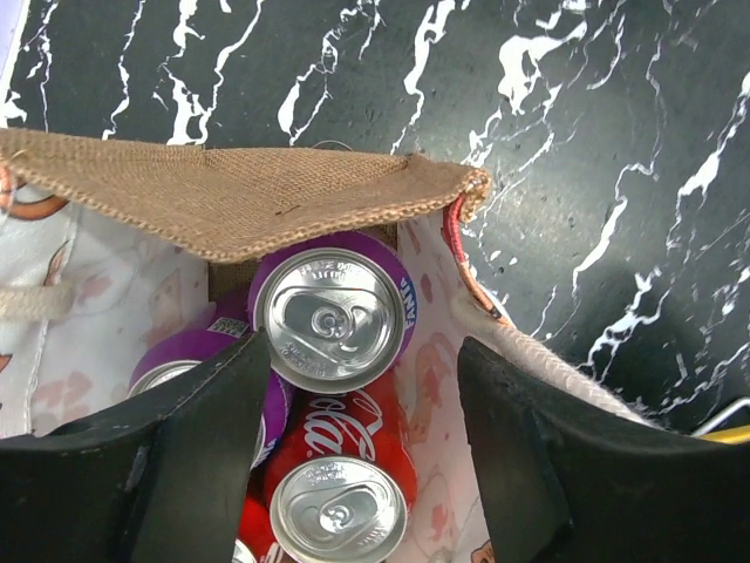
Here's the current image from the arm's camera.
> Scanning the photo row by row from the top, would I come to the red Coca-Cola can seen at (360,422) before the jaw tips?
No.
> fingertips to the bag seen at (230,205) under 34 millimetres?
No.
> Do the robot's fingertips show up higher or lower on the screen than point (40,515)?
Higher.
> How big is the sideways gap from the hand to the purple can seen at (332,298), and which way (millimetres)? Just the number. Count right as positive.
-10
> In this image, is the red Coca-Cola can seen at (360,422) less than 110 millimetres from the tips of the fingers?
Yes.
